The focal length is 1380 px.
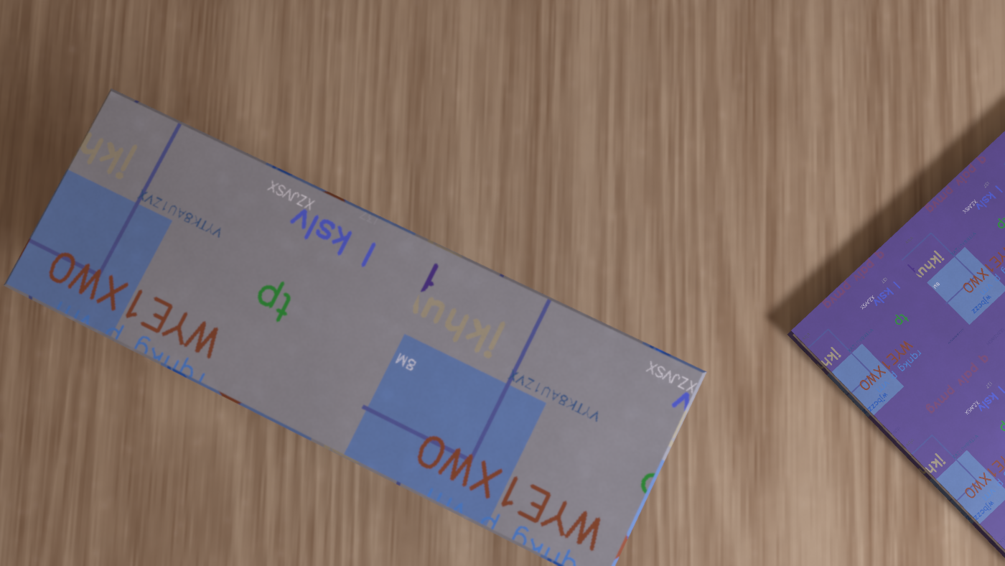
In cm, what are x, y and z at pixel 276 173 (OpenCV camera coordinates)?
(-6.1, -3.0, 37.5)

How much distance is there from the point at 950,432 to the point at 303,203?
1.232 feet

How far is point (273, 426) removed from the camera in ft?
2.191

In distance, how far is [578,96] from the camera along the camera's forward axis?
684 millimetres

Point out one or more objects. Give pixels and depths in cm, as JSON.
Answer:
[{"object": "box", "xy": [358, 334], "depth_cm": 36.6}]

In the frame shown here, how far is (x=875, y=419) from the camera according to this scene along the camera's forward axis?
64.5 cm

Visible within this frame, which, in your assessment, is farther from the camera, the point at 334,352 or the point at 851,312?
the point at 851,312

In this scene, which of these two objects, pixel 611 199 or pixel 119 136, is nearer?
pixel 119 136

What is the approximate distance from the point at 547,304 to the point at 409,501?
315 mm

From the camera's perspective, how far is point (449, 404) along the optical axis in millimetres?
361

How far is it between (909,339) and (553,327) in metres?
0.328

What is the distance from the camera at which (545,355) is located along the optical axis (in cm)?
36.1

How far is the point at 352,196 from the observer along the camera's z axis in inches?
26.94

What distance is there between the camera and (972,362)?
635 mm

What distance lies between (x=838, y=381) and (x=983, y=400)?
65mm

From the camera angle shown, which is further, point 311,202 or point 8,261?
point 8,261

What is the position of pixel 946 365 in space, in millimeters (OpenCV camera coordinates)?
(204, 38, 635)

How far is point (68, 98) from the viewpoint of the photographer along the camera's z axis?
0.704m
